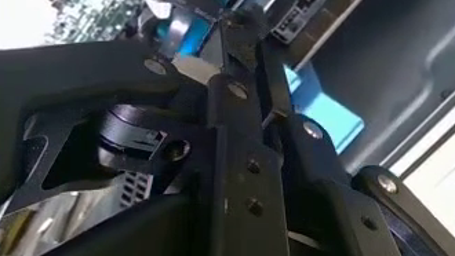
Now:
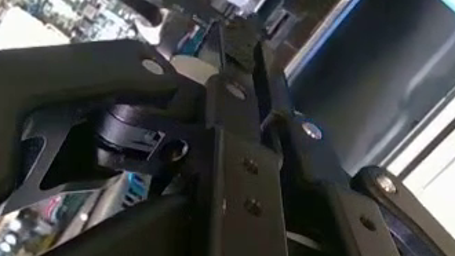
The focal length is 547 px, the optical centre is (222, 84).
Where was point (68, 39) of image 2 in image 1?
[50, 3]
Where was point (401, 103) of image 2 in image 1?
[424, 73]
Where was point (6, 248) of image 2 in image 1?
out of view
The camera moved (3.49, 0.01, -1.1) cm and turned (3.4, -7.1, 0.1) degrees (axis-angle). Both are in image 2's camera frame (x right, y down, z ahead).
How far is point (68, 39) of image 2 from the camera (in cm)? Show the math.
Same point in image 1: (50, 3)
Lens distortion: small
Without the rotation = (50, 3) rotated by (-3.4, 7.1, -0.1) degrees = (123, 38)
Disparity in x = 123 - 68 = 55 px
Pixels from centre = 123 - 222 = -99 px
Depth = (focal length * move right - pixels from centre * move ahead) / disparity = (547 * 3.49 - (-99) * (-1.1)) / 55 = (1909.03 - 108.9) / 55 = 1800.13 / 55 = 32.7 cm
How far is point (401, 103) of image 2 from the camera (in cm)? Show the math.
Same point in image 1: (424, 73)
Lens distortion: small
Without the rotation = (424, 73) rotated by (-3.4, 7.1, -0.1) degrees = (505, 105)
Disparity in x = 505 - 401 = 104 px
Pixels from centre = 505 - 222 = 283 px
Depth = (focal length * move right - pixels from centre * move ahead) / disparity = (547 * 3.49 - 283 * (-1.1)) / 104 = (1909.03 - (-311.3)) / 104 = 2220.33 / 104 = 21.3 cm
